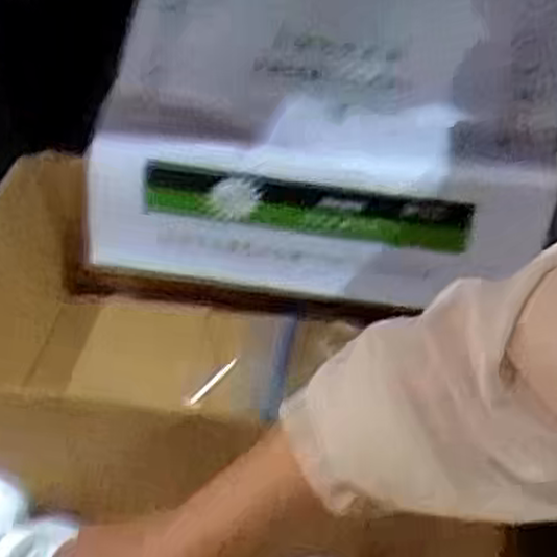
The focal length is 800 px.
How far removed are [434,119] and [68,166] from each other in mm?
476

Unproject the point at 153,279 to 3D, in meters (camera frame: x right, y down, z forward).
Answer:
(-0.174, 0.001, 1.119)

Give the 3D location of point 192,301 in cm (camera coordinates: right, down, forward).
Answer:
(-12.2, 3.3, 113.3)

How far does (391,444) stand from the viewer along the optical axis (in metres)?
0.42

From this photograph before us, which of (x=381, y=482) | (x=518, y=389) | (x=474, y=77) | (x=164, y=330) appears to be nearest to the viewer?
(x=518, y=389)

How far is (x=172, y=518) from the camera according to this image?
0.56 meters

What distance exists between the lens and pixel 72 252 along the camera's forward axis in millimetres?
1091

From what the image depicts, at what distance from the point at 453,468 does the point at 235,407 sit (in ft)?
2.36

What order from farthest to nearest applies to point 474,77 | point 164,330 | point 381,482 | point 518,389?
point 164,330 → point 474,77 → point 381,482 → point 518,389

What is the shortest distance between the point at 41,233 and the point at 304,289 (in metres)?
0.36

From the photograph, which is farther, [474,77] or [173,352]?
[173,352]

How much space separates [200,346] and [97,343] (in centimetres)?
15.0

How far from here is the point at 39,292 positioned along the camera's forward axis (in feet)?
3.64

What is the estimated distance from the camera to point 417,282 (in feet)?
3.47

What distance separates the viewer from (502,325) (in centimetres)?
38.8

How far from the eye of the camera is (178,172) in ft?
3.47

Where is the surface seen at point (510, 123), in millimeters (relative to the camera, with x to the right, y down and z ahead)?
(308, -206, 1084)

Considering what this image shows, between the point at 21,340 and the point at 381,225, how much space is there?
1.737ft

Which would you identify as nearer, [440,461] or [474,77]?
[440,461]

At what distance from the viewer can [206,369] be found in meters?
1.16

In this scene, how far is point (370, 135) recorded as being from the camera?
1.06 meters

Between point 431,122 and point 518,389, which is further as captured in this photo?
point 431,122

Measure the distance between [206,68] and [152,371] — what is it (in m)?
0.48
